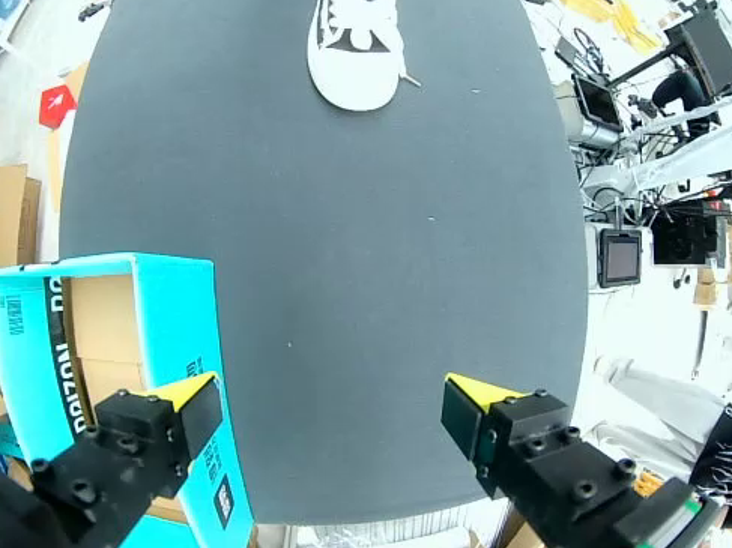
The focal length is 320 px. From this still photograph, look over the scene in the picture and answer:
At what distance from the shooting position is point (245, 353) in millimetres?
303

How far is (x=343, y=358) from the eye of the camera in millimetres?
315

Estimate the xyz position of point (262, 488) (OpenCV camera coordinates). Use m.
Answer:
(-0.119, 0.266, 0.309)

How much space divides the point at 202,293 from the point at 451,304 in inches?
9.82

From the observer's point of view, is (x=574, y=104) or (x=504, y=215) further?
(x=574, y=104)

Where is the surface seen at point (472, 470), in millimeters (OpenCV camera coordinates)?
(146, 256, 342)

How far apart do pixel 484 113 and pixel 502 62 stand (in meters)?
0.104

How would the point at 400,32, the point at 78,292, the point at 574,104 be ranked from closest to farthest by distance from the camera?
the point at 78,292 → the point at 400,32 → the point at 574,104

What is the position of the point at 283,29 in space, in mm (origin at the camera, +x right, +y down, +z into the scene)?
(-93, -301, 294)

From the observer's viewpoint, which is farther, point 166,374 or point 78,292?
point 78,292

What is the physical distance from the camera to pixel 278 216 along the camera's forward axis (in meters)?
0.303

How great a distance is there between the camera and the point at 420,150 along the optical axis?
0.319 meters

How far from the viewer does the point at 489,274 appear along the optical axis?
13.11 inches

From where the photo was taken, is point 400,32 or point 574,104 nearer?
point 400,32

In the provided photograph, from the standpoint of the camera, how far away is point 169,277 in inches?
7.75

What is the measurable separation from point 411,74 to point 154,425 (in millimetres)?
388

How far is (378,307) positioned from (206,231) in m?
0.192

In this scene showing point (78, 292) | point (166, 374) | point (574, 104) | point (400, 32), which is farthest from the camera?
point (574, 104)

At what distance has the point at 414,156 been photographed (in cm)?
31.8

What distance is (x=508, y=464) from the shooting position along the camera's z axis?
66 mm

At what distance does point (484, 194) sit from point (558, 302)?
0.548 ft

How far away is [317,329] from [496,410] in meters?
0.248

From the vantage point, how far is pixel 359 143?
1.019ft
